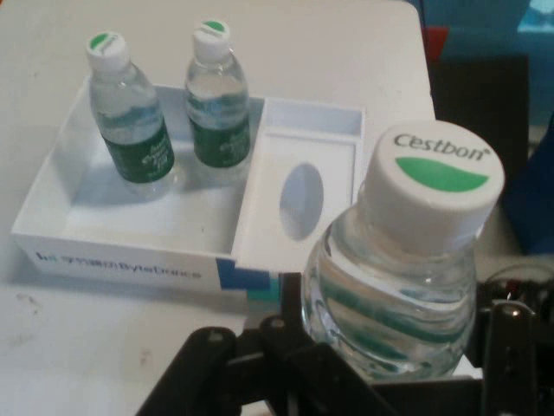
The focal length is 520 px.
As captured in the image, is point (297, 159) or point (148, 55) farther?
point (148, 55)

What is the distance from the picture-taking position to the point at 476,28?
1.134 meters

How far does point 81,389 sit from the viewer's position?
458 millimetres

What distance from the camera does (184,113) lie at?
57.7 centimetres

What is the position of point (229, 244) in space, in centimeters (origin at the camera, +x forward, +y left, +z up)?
(53.5, 4.9, -3.8)

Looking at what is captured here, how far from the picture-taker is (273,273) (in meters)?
0.450

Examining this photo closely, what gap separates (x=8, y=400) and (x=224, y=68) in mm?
340

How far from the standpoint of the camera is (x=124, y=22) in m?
0.717

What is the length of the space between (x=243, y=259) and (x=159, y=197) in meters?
0.160

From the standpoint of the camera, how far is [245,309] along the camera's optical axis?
0.501 meters

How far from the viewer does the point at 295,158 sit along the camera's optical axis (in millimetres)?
509

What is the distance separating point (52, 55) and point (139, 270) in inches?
14.13

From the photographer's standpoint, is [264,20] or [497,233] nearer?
[264,20]

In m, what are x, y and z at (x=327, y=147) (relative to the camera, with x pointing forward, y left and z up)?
(0.517, -0.049, 0.059)

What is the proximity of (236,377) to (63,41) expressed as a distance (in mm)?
681

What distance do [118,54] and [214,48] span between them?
7.6 cm

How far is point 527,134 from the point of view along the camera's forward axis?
1201 millimetres

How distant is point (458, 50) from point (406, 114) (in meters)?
0.640

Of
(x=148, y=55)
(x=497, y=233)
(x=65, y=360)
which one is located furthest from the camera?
(x=497, y=233)

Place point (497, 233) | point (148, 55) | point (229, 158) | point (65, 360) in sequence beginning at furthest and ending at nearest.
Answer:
point (497, 233)
point (148, 55)
point (229, 158)
point (65, 360)

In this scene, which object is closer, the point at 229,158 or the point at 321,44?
the point at 229,158

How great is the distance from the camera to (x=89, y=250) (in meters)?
0.464

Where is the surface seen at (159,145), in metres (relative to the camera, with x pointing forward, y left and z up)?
(0.503, 0.113, 0.060)
